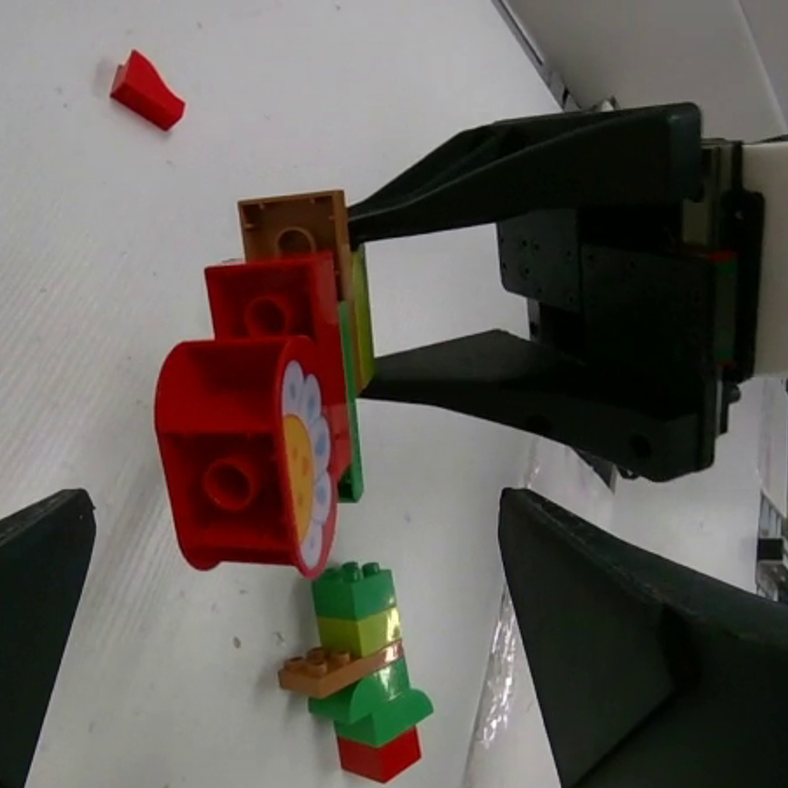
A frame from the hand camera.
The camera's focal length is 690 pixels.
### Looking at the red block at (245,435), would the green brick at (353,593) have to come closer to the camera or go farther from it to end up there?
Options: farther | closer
closer

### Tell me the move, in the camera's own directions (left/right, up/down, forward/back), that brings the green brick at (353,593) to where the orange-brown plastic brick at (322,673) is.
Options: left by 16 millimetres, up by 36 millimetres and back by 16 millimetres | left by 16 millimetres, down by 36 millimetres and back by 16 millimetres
left by 16 millimetres, down by 36 millimetres and back by 16 millimetres

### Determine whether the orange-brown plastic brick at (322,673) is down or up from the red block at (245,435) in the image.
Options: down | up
down

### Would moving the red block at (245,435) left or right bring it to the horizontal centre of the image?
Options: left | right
right

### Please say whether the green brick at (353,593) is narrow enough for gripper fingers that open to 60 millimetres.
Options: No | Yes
Yes

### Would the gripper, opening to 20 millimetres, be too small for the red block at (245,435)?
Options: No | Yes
Yes

